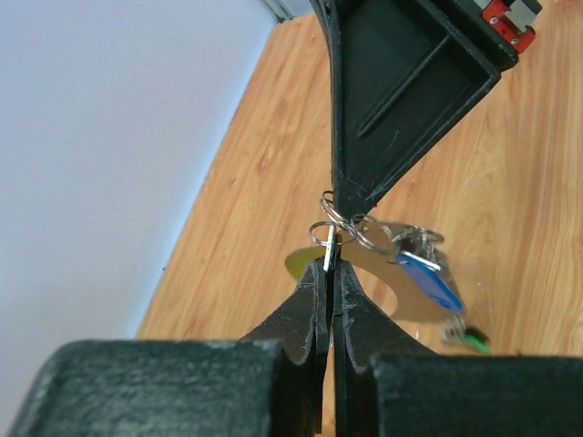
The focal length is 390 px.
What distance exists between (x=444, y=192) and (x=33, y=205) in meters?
0.577

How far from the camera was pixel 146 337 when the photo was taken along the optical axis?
671mm

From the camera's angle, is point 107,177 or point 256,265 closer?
point 256,265

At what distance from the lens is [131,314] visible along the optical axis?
71.5 cm

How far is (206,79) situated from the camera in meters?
0.798

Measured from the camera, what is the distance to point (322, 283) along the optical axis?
4.56 inches

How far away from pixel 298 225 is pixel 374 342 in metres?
0.482

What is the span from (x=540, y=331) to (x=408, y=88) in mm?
274

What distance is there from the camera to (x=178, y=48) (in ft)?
2.481

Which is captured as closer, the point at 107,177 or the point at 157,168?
the point at 107,177

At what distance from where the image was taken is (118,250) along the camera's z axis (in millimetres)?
697

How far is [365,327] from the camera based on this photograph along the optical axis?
0.274ft

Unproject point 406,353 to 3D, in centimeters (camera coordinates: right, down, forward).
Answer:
(2.1, 2.4, 6.8)

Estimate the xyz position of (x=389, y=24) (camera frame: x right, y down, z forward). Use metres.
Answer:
(0.037, -0.072, 0.143)

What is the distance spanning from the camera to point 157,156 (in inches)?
28.96

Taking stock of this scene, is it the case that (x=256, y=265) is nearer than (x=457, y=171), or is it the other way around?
(x=457, y=171)

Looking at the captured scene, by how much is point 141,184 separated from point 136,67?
0.200 metres

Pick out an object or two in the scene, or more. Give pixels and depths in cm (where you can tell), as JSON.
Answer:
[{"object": "keyring", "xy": [335, 228]}, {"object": "green-headed key", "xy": [476, 340], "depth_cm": 34.0}, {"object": "blue-headed key", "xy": [428, 283]}]
